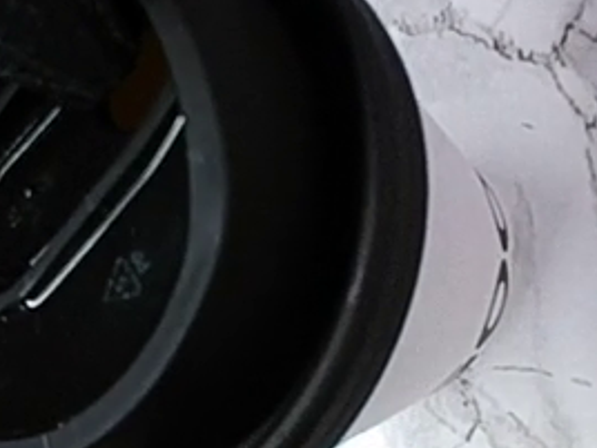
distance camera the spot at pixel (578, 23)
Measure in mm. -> 182
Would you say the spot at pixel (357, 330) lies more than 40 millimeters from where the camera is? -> Yes
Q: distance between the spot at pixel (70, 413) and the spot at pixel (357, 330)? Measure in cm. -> 3.3
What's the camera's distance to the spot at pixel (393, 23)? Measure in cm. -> 20.7
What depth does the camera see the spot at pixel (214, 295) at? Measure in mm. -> 71
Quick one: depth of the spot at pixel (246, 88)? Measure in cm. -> 7.7
